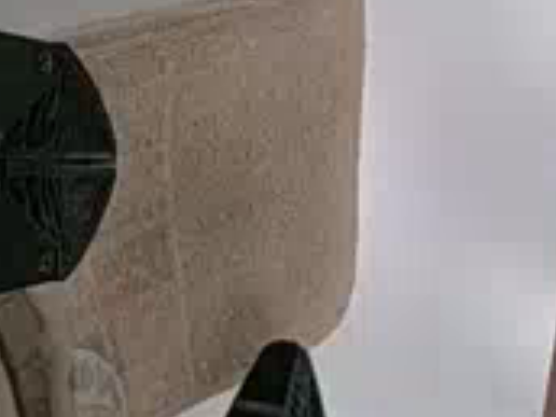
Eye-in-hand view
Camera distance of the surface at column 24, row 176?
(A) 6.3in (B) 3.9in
(A)

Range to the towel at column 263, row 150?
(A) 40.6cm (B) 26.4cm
(B)

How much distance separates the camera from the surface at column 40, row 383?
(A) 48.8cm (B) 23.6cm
(B)

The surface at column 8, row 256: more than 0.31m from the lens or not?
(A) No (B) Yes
(A)

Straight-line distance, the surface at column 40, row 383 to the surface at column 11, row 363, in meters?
0.012m

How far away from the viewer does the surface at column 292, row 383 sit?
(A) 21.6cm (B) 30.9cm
(A)

